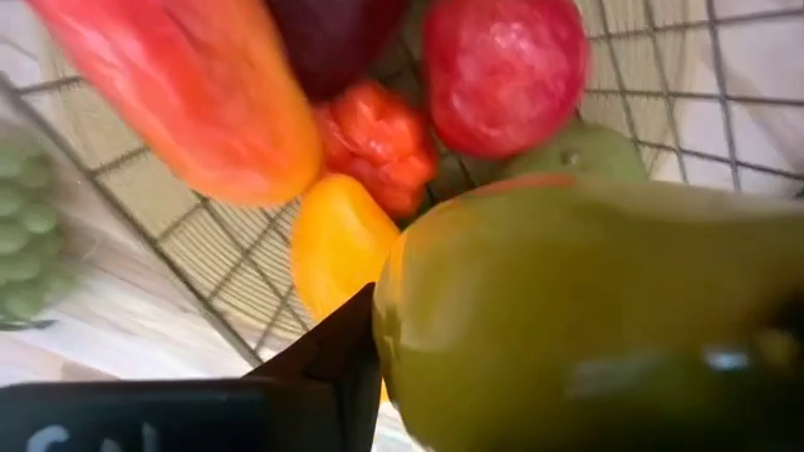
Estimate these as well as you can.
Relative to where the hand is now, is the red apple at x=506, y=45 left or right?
Right!
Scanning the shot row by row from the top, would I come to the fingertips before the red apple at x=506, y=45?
No.
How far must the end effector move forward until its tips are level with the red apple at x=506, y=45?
Roughly 3.3 inches ahead of the tips.
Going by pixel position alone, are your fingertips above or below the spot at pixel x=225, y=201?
In the image, the fingertips are below the spot at pixel x=225, y=201.
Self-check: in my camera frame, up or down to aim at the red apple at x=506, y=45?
Up, toward the red apple at x=506, y=45.
